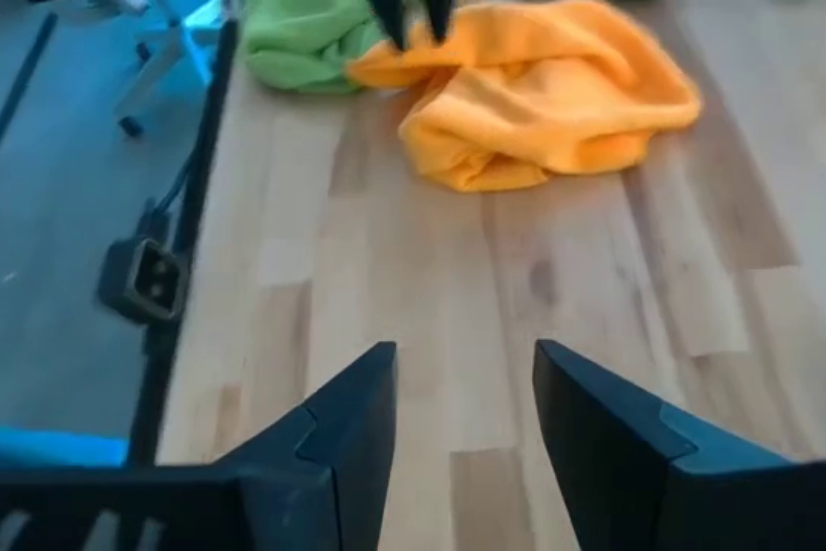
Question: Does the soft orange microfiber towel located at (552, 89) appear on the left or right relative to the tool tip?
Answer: right

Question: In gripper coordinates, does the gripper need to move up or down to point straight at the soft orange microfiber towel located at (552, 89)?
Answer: up

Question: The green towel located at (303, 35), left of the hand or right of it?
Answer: left

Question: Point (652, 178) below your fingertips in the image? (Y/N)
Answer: N

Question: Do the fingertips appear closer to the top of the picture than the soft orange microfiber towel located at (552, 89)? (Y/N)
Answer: N

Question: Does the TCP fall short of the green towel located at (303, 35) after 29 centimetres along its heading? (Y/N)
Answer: Y

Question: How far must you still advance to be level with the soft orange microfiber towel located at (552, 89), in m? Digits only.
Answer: 0.289

